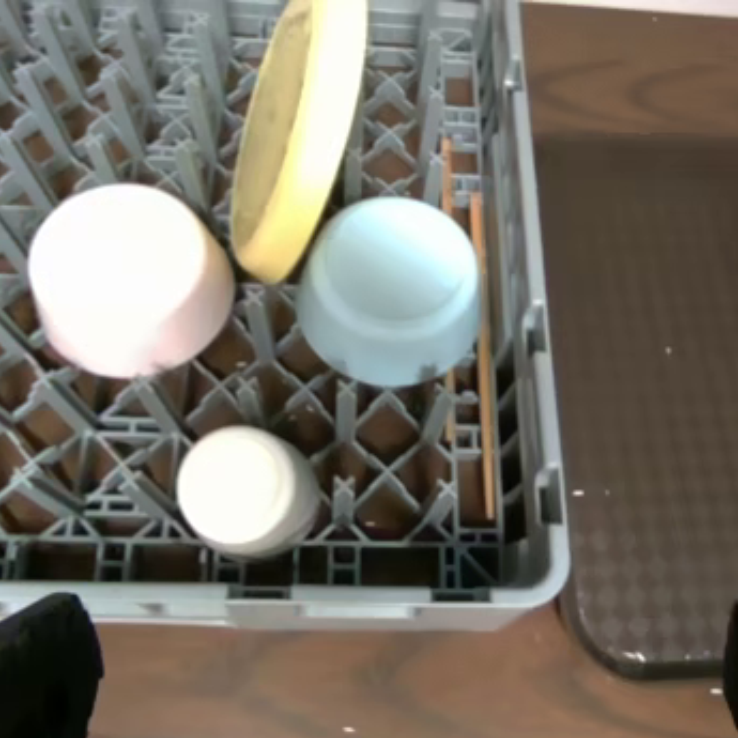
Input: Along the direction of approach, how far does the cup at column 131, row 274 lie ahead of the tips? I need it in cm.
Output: 30.2 cm
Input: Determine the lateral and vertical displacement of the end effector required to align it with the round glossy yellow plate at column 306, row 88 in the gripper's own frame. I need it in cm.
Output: 4.6 cm to the left, 5.4 cm up
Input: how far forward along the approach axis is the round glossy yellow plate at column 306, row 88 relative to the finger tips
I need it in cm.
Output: 29.7 cm
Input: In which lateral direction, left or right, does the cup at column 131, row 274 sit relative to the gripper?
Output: left
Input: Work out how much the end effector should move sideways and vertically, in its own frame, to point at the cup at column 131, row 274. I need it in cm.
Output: 15.0 cm to the left, 4.2 cm down
